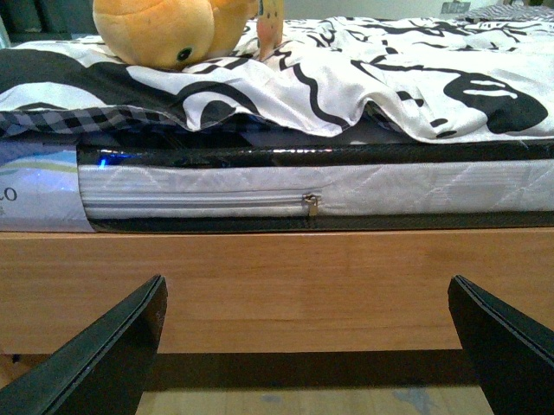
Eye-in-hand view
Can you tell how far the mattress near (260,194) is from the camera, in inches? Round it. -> Approx. 12 inches
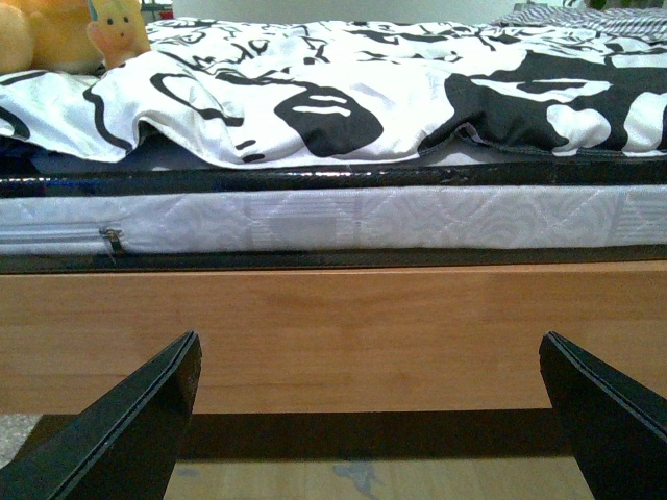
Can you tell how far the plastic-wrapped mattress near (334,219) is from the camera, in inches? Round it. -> Approx. 12 inches
